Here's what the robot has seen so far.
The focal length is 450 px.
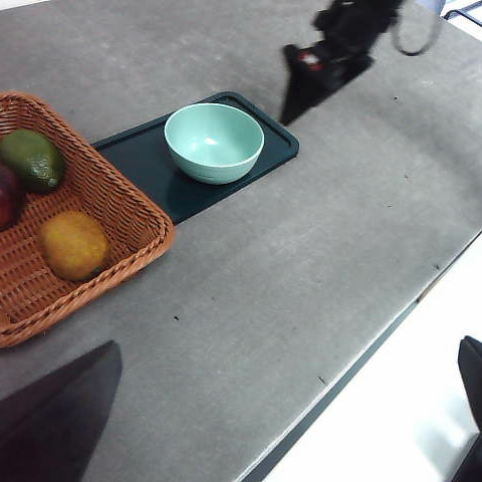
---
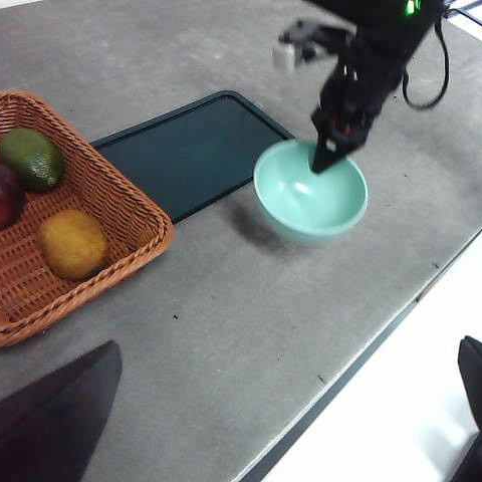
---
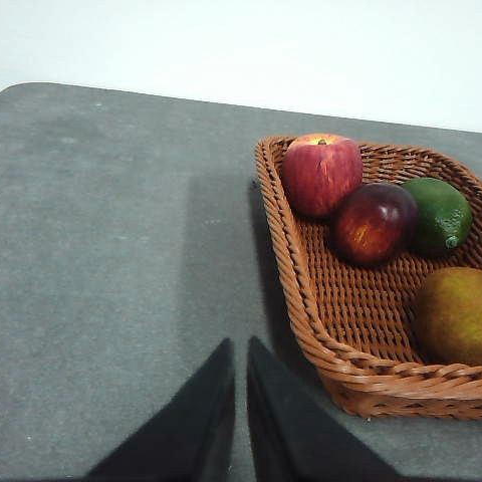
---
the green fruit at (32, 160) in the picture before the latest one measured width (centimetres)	5
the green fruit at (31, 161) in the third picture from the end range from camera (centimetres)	48
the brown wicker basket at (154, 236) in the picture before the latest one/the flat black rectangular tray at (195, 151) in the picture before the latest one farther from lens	flat black rectangular tray
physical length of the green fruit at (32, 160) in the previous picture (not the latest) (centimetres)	7
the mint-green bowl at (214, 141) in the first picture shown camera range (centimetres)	62
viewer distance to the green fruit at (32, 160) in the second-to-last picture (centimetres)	48
